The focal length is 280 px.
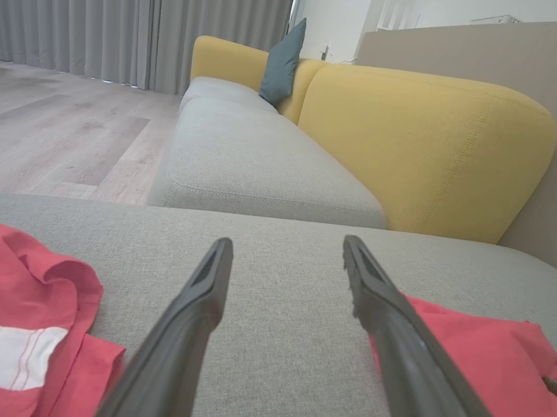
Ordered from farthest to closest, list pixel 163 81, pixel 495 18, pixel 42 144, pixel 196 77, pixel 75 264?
pixel 163 81 → pixel 196 77 → pixel 42 144 → pixel 495 18 → pixel 75 264

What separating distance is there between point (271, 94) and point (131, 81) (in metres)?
2.167

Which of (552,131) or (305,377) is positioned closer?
(305,377)

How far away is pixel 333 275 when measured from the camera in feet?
1.055

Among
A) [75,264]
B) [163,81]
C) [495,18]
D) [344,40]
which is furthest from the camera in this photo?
[163,81]

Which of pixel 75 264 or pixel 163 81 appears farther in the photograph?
pixel 163 81

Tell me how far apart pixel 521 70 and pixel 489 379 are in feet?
3.142

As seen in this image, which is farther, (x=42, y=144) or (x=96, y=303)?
(x=42, y=144)

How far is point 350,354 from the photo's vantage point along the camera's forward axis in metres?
0.231

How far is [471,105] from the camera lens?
0.602m

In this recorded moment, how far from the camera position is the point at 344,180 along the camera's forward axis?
76.9 cm

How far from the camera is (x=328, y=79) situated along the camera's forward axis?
129.9 cm

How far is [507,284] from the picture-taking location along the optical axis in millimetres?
406

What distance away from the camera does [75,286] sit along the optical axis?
20.7cm

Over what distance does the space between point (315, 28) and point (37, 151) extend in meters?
2.225

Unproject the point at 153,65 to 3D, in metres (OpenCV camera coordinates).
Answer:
(-1.374, -1.580, 3.177)

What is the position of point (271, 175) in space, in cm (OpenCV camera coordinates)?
(-1.7, -7.6, 65.6)

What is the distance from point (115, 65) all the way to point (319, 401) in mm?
3791

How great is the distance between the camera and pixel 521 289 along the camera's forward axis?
1.317ft

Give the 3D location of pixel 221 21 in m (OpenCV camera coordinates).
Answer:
(-0.622, -2.041, 3.147)

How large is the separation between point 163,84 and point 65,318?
362.8cm

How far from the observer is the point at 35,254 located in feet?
0.651

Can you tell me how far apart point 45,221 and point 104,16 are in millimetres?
3559
